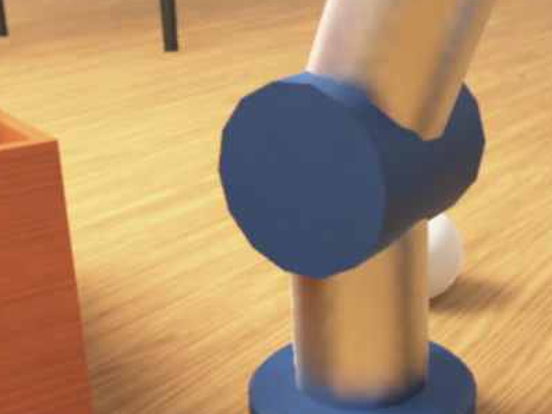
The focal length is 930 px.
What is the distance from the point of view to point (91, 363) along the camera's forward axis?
23.16 inches

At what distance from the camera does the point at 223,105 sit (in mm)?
1305

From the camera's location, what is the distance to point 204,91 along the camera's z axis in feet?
4.62

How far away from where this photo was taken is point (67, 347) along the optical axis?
0.46 m

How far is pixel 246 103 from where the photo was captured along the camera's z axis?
41.2 cm

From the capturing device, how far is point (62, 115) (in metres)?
1.29

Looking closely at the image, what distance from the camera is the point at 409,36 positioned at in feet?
1.24
